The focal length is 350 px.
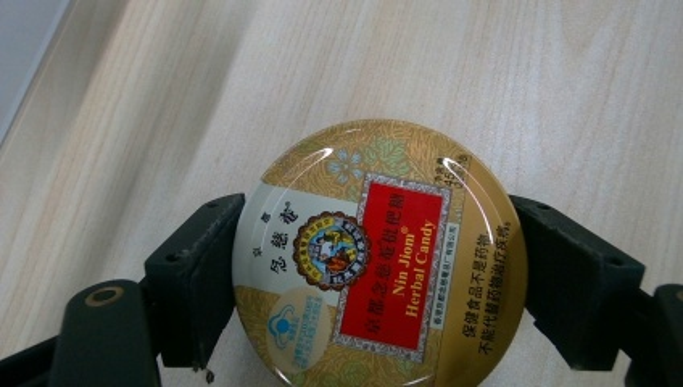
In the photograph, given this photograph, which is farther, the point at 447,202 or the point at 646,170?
the point at 646,170

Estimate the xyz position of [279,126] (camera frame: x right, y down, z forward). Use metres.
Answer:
(-0.020, -0.022, 0.113)

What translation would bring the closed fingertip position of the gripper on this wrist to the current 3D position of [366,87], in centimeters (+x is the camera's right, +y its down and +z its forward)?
(-0.1, -4.2, 0.2)

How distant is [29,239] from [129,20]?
0.079 metres

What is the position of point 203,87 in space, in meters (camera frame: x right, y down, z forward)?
(-0.046, -0.035, 0.116)

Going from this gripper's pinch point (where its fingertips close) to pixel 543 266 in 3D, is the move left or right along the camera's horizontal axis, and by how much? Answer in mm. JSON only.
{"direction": "right", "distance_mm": 35}

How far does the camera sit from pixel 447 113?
114 millimetres

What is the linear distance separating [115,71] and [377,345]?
4.70 inches

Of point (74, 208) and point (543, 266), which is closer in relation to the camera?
point (543, 266)

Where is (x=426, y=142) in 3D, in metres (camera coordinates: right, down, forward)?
(0.018, -0.011, 0.075)

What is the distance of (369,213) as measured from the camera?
0.073 meters

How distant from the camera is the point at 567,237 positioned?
7.0 centimetres

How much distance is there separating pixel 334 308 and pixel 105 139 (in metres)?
0.094

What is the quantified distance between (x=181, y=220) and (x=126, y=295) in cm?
4.8

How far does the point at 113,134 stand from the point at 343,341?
0.098m

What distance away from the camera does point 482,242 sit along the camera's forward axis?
0.236ft

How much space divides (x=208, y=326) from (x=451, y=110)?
0.308 ft

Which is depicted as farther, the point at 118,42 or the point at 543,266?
the point at 118,42

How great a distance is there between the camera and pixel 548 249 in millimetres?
75

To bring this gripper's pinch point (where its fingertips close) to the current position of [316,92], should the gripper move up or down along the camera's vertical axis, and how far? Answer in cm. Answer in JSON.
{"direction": "up", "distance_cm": 4.1}

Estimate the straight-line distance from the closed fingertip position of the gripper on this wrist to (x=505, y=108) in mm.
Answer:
57

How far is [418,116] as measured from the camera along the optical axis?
114 mm

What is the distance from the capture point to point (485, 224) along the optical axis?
72mm

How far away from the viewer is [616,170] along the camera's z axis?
0.111 metres

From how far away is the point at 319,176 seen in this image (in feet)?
0.243
